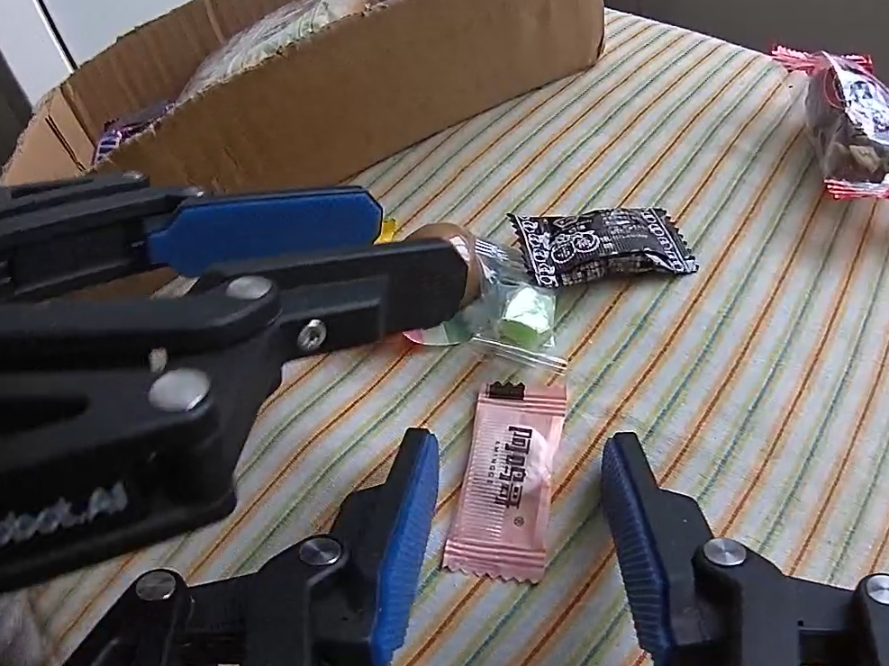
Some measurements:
Input: Which way in the image would the pink candy packet at pixel (x=498, y=532) need to slide to cover the red-wrapped snack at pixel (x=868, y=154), right or left?
Output: right
Input: Moving from the red-wrapped snack to the dark small candy at pixel (x=598, y=243), does the horizontal pixel coordinate increase?
Output: no
